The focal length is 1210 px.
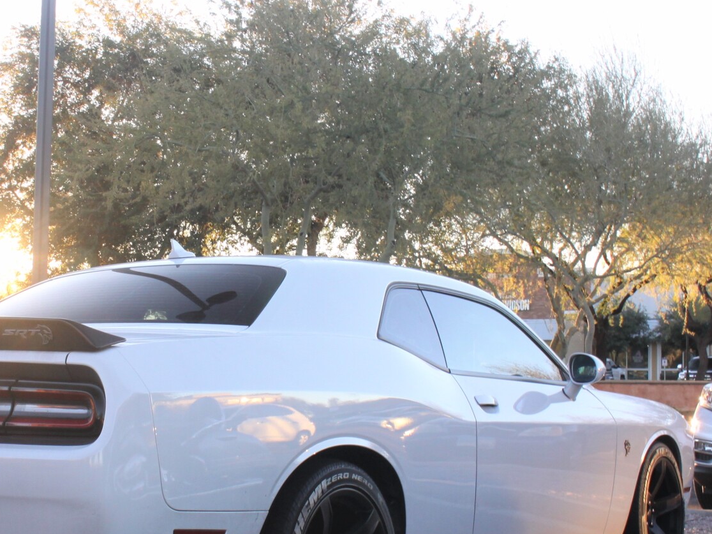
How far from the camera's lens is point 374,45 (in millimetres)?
20981

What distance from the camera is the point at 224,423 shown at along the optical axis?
347cm

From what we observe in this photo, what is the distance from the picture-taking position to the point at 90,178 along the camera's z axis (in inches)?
927

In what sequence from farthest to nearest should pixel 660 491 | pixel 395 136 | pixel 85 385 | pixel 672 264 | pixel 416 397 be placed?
pixel 672 264, pixel 395 136, pixel 660 491, pixel 416 397, pixel 85 385

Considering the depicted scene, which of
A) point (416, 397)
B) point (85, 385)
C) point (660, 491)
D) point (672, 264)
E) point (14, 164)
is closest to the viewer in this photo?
point (85, 385)

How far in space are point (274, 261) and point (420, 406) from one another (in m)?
0.76

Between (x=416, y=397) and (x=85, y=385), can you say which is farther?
(x=416, y=397)

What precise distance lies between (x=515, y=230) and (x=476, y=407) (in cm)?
2334

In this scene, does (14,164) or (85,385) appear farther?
(14,164)

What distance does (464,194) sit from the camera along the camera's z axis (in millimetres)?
20024

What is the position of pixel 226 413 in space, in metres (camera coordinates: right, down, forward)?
(-0.37, 0.42, 3.48)

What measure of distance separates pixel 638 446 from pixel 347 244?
15492mm

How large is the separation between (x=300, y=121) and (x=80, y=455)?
16.0 metres

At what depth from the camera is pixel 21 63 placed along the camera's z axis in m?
28.8

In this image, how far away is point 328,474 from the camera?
3812 millimetres

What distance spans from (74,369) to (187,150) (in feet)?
53.4

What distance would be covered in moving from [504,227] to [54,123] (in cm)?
1088

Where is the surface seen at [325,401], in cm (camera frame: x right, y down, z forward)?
(-10, 43, 386)

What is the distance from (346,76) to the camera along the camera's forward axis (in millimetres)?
20096

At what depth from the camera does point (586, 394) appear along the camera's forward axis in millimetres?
5648

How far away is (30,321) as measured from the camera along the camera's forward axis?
3376 millimetres

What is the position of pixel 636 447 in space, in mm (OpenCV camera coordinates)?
(1298, 843, 5848)

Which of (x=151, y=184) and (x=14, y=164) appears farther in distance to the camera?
(x=14, y=164)
